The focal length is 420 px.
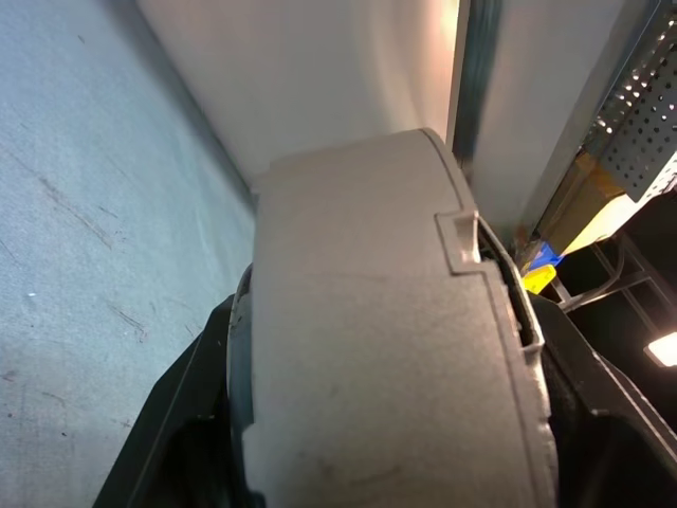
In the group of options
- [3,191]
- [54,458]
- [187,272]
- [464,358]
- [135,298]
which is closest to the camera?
[464,358]

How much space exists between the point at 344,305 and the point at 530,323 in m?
0.030

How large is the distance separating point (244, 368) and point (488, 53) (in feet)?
2.068

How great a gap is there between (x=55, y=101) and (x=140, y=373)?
15.4cm

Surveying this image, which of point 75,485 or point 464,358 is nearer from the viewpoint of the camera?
point 464,358

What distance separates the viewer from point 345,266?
0.211ft

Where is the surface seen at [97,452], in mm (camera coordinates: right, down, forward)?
(-90, 73, 154)

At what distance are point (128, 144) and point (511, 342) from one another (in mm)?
312

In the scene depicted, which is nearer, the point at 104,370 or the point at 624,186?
the point at 104,370

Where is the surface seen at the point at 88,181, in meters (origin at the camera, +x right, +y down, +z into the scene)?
(-0.136, -0.041, 0.224)

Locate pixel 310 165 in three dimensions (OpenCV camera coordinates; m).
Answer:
(-0.005, -0.017, 0.079)

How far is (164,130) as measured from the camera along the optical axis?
40.0 cm

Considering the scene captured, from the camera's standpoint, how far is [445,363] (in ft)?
0.194

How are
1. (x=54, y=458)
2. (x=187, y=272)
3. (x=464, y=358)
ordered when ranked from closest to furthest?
(x=464, y=358)
(x=54, y=458)
(x=187, y=272)

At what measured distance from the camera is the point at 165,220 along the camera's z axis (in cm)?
31.1

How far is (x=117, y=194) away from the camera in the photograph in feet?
0.827

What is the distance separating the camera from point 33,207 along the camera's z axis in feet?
0.567

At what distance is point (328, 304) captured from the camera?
0.204 ft

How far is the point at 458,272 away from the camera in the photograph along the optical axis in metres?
0.063

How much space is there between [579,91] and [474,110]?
0.618ft

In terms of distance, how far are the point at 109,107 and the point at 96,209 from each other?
10.9cm

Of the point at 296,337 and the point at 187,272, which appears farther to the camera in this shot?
the point at 187,272

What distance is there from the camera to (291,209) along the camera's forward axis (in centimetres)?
7.2
